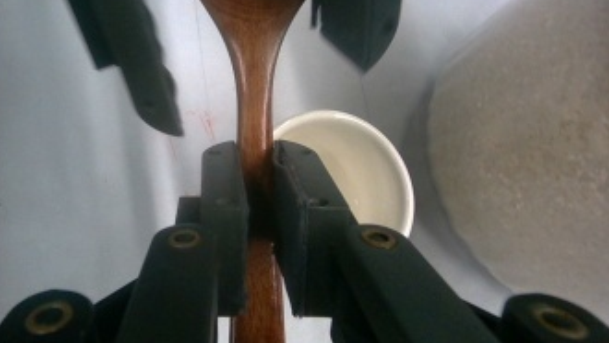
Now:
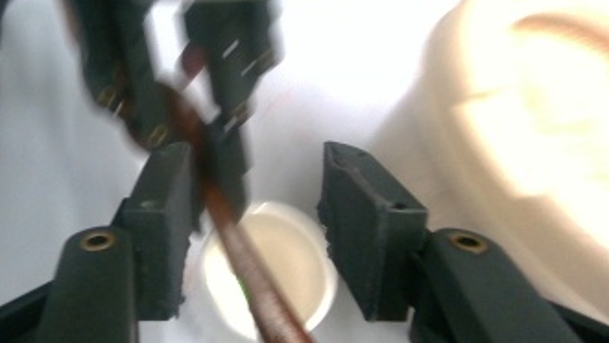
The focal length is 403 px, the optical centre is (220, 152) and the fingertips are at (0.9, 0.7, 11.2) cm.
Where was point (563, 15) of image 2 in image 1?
out of view
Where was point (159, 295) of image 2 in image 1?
[231, 292]
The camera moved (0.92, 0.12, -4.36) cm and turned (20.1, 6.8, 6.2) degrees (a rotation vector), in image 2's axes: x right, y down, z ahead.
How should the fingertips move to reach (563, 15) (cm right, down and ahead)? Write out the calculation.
Match in image 1: out of view, so can't triangulate
Depth by eye ≈ 23.1 cm
Right of the camera ≈ 19.9 cm
Down from the camera ≈ -7.9 cm
Offset = (right, down, depth) - fingertips = (19.9, -7.9, 23.1) - (0.9, 0.7, 11.2) = (19.0, -8.6, 11.9) cm
Between the fingers? no
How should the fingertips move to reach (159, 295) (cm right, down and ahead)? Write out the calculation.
Match in image 1: (231, 292)
Lens distortion: small
Corrected for the turn = (231, 292) rotated by (-20.1, -6.8, -6.2) degrees = (207, 482)
Shift in y = 482 - 295 = 187 px
Pixels from centre = 482 - 152 = 330 px
Depth = (focal length * move down - pixels from centre * move ahead) / shift = (403 * 0.12 - 330 * (-4.36)) / 187 = (48.36 - (-1438.8)) / 187 = 1487.16 / 187 = 8.0 cm
Right of the camera = (x - centre x) * depth / focal length = (159 - 220) * 8.0 / 403 = -1.2 cm
Down from the camera = (y - centre y) * depth / focal length = (295 - 152) * 8.0 / 403 = 2.8 cm
Offset = (right, down, depth) - fingertips = (-1.2, 2.8, 8.0) - (0.9, 0.7, 11.2) = (-2.1, 2.1, -3.2) cm
Between the fingers? maybe
